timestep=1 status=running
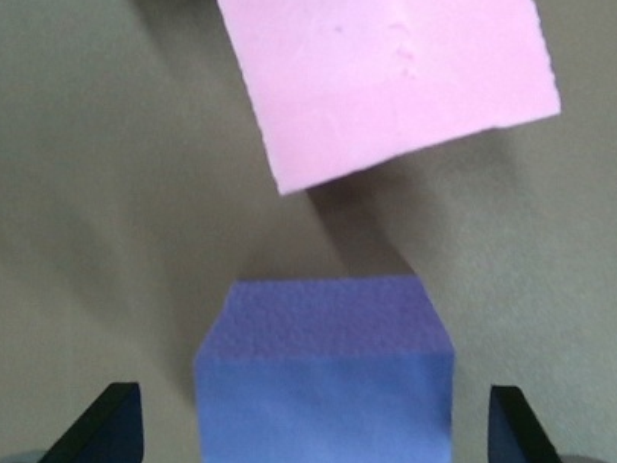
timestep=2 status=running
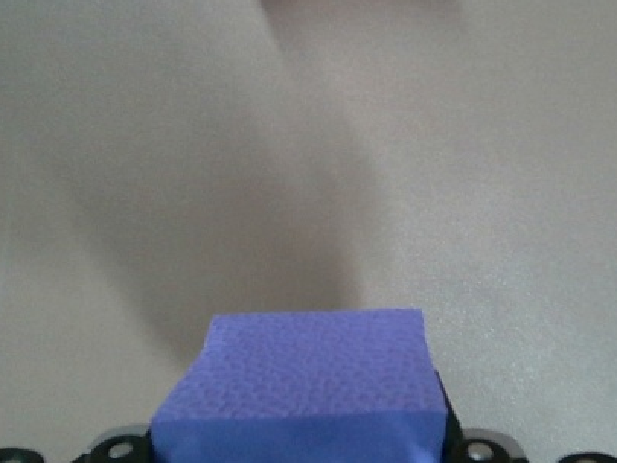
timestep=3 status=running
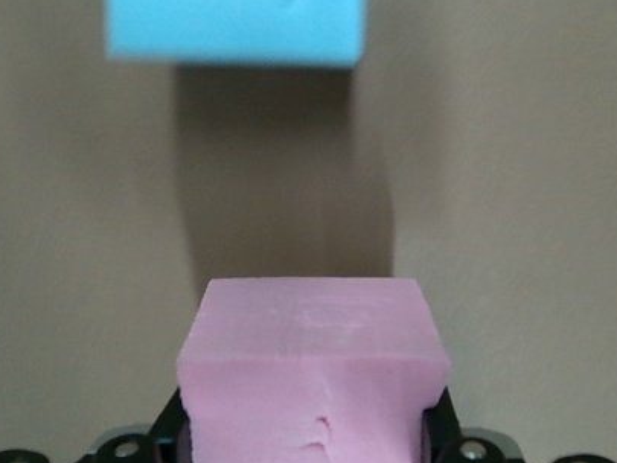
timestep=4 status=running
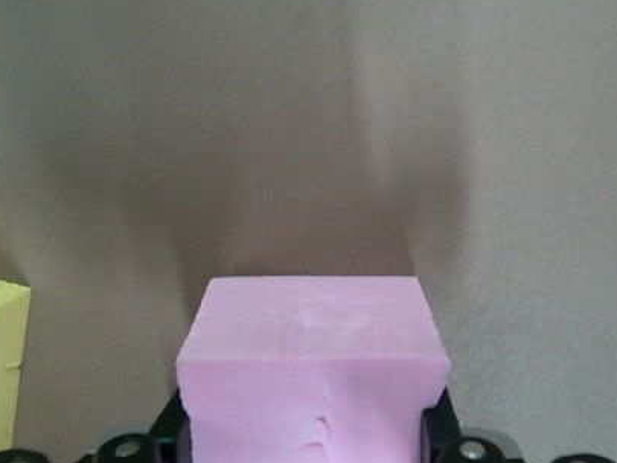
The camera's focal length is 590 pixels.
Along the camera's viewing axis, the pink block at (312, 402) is 5.1 inches out.
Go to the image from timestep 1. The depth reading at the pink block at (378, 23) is 4.7 inches.
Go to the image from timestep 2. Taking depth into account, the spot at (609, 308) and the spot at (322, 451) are 5.9 inches apart.
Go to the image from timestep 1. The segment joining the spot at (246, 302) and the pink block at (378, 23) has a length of 3.5 inches.
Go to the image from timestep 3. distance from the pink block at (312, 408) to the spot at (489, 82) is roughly 4.9 inches
